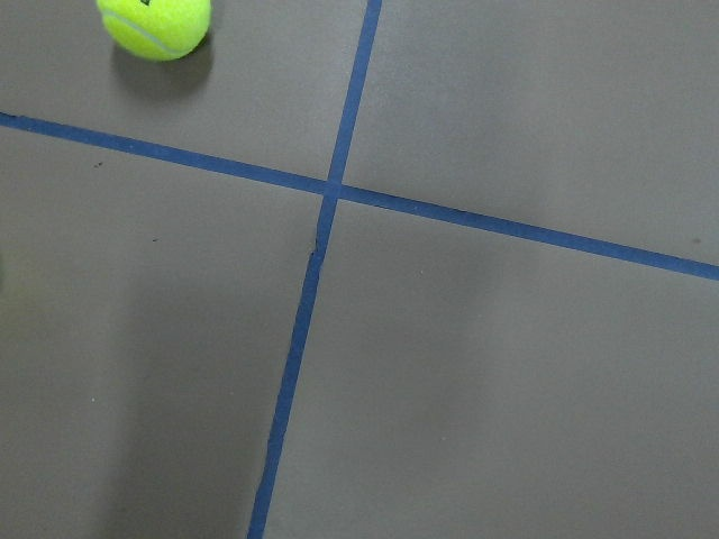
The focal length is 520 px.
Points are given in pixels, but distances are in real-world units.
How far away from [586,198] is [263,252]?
0.229 m

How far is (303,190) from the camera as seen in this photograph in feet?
1.176

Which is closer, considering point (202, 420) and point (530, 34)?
point (202, 420)

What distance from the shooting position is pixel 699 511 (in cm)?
35.0

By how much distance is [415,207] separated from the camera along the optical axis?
0.361 metres

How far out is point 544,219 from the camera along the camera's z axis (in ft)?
1.192

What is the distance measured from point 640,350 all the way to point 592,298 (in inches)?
1.93

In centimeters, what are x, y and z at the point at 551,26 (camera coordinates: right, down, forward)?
(13.7, -17.5, 37.5)

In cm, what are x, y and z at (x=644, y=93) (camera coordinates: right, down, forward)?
(20.4, -12.6, 37.4)

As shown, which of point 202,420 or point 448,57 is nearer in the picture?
point 202,420

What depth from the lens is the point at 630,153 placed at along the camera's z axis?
0.370m

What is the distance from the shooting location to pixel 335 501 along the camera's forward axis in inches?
13.47

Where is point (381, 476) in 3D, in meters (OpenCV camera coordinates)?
(0.014, 0.139, 0.345)

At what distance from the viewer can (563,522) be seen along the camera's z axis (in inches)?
13.64

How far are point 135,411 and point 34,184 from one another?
0.552ft

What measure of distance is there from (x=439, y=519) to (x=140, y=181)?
30.3 cm

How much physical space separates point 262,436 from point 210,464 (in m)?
0.038

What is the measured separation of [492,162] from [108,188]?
0.265m

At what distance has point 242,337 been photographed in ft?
1.144

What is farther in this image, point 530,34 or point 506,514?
point 530,34

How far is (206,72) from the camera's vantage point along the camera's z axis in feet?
1.188
